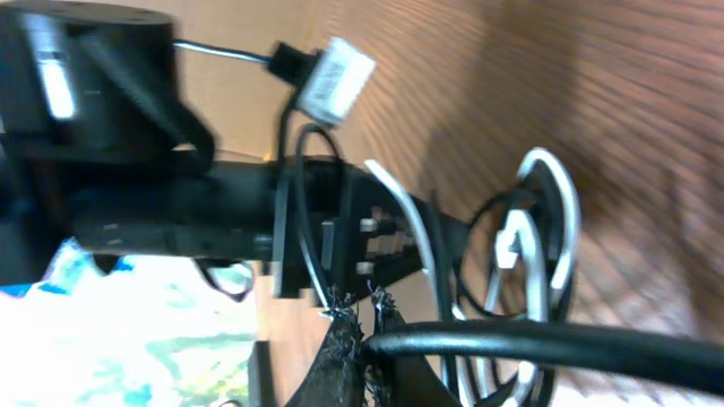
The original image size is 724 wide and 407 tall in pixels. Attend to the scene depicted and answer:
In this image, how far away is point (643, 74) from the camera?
0.495ft

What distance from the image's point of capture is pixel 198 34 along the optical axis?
2.032ft

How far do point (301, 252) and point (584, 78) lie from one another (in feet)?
0.515

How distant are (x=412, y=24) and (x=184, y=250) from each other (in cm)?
27.1

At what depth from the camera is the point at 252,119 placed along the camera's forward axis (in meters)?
0.734

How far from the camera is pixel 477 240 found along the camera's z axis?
219 millimetres

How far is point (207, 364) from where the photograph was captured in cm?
117.4

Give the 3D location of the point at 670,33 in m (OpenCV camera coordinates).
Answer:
(0.124, -0.067, 0.144)

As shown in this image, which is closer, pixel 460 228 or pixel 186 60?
pixel 460 228

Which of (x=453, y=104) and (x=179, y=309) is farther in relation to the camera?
(x=179, y=309)

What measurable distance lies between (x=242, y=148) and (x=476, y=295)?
0.652 meters

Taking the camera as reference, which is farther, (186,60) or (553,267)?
(186,60)

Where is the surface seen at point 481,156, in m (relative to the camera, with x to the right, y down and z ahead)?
(0.076, -0.028, 0.227)

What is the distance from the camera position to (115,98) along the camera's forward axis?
144 millimetres

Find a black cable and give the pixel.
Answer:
(543, 344)

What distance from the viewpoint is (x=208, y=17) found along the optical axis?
60.9 cm

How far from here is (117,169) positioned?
0.545 ft

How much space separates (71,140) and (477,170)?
207mm
